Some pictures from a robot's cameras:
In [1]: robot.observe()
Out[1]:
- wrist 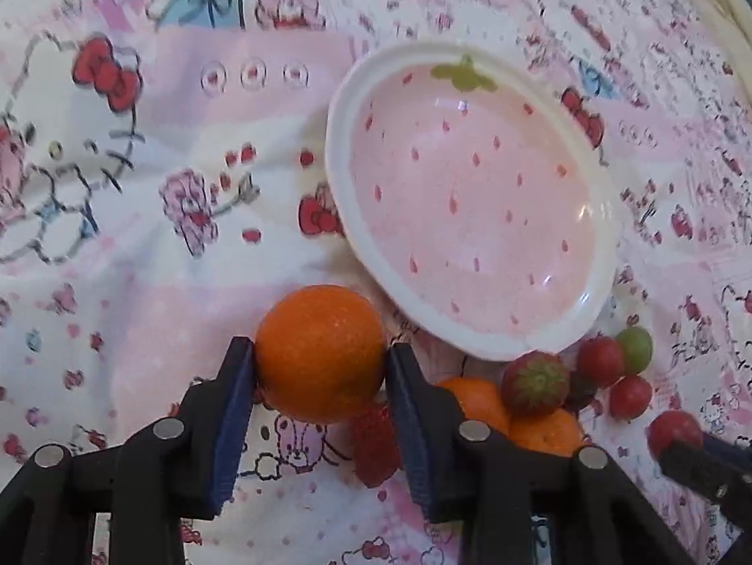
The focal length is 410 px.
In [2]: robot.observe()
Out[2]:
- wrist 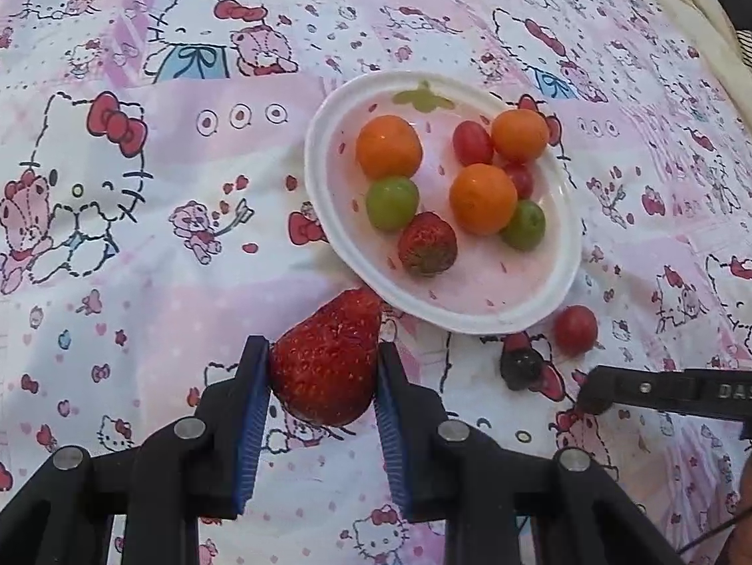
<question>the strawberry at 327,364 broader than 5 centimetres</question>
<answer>no</answer>
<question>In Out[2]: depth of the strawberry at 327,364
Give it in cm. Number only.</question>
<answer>10.2</answer>
